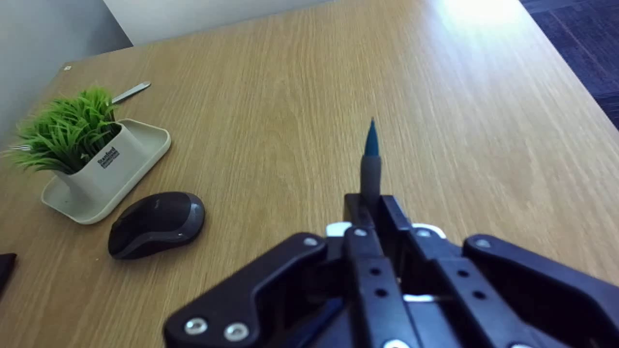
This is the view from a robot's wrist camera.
Q: distance camera the mouse located at x=157, y=223
A: 31.8 cm
Q: I want to know how far the spot at pixel x=225, y=122 is from the camera.
A: 41.7 cm
Q: In this picture, how far from the camera is the spot at pixel x=498, y=194?
A: 27.9 cm
Q: The spot at pixel x=599, y=115 and the pen located at x=371, y=171: which one is nearer to the camera?
A: The pen located at x=371, y=171
Q: Which object lies further away from the lens, the spot at pixel x=557, y=210 or the spot at pixel x=178, y=255?
A: The spot at pixel x=178, y=255
Q: What distance separates the spot at pixel x=479, y=103 from the camera?
A: 34.4 cm
Q: What is the depth value of the spot at pixel x=143, y=212?
A: 32.5 cm
